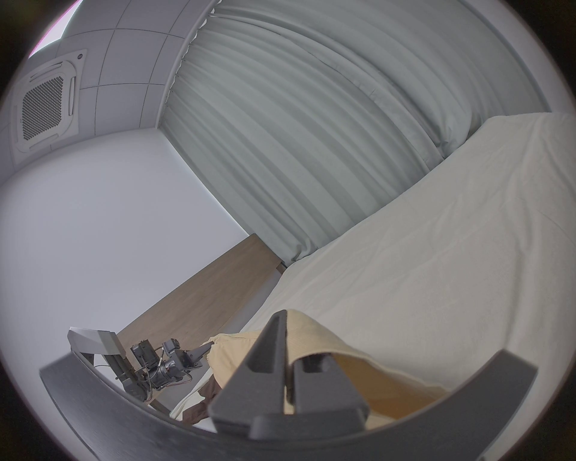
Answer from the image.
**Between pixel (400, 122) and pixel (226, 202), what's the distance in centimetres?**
150.1

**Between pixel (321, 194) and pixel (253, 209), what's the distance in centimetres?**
62.5

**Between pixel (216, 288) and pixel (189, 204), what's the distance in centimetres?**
85.1

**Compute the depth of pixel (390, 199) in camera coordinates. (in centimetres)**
87.7

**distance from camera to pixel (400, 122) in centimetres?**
63.7

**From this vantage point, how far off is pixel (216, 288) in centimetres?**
99.9

